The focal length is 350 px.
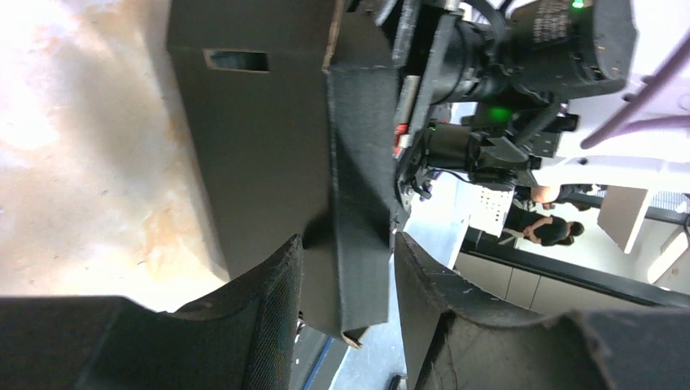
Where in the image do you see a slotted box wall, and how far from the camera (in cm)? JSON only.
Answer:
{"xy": [261, 146], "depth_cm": 14.2}

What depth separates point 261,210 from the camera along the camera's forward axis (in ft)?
0.535

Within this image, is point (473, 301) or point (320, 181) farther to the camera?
point (320, 181)

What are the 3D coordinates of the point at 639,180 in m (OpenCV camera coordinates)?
(0.268, -0.013, 0.322)

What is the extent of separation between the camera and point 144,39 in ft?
0.475

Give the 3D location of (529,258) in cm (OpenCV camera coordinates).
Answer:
(184.1, 65.8, 360.5)

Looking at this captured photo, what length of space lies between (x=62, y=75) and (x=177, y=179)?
6.3 centimetres

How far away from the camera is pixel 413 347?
0.095 meters

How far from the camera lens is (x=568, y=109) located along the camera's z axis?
10.56 inches

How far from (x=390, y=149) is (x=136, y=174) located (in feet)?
0.371

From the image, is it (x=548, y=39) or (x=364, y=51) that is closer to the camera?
(x=364, y=51)

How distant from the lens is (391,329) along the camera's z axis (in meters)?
0.541

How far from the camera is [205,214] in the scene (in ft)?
0.634

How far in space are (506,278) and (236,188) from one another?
4.016 metres

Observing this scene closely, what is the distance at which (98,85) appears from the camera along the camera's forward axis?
0.439 feet

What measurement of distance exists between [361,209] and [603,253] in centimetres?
383.4

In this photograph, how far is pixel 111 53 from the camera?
135mm

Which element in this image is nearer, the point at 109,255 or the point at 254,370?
the point at 254,370
